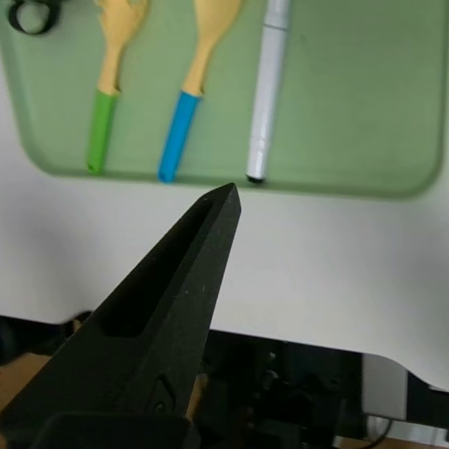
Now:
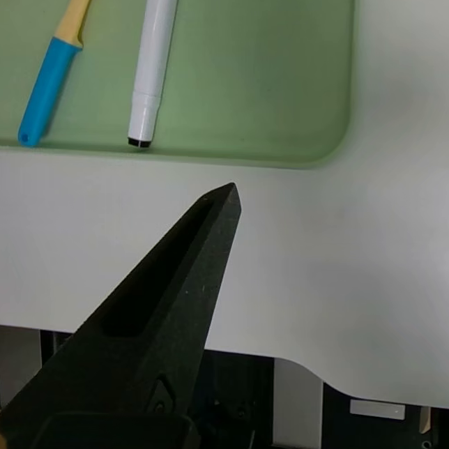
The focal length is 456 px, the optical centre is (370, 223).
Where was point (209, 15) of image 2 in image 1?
[314, 67]
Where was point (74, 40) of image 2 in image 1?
[197, 92]
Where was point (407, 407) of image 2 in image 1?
out of view
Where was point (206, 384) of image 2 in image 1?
[303, 360]
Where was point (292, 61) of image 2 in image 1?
[389, 107]
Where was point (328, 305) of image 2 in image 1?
[420, 315]
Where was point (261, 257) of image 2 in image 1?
[362, 274]
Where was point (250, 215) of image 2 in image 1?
[352, 239]
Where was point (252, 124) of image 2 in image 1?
[354, 163]
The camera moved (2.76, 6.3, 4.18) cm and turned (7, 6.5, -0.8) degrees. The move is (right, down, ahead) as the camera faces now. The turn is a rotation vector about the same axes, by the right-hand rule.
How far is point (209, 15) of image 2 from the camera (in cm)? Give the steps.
In image 1: (314, 67)
Lens distortion: small
Corrected for the turn = (314, 67) rotated by (-7, -6.5, 0.8) degrees = (265, 124)
Shift in y = 124 - 15 = 109 px
Pixels from centre = 124 - 223 = -99 px
Depth = (focal length * move down - pixels from centre * move ahead) / shift = (456 * 6.3 - (-99) * 4.18) / 109 = (2872.8 - (-413.82)) / 109 = 3286.62 / 109 = 30.2 cm
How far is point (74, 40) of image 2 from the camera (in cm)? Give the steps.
In image 1: (197, 92)
Lens distortion: small
Corrected for the turn = (197, 92) rotated by (-7, -6.5, 0.8) degrees = (142, 143)
Shift in y = 143 - 40 = 103 px
Pixels from centre = 143 - 223 = -80 px
Depth = (focal length * move down - pixels from centre * move ahead) / shift = (456 * 6.3 - (-80) * 4.18) / 103 = (2872.8 - (-334.4)) / 103 = 3207.2 / 103 = 31.1 cm
